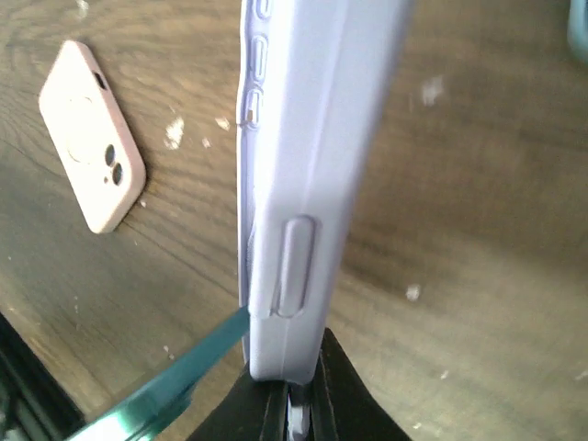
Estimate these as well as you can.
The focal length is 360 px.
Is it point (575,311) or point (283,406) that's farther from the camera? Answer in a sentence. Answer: Point (575,311) is the more distant one.
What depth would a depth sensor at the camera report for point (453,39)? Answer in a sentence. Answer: I'd say 14 cm.
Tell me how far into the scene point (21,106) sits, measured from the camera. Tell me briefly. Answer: 36 cm or so.
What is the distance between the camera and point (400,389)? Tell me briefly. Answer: Depth: 16 cm.
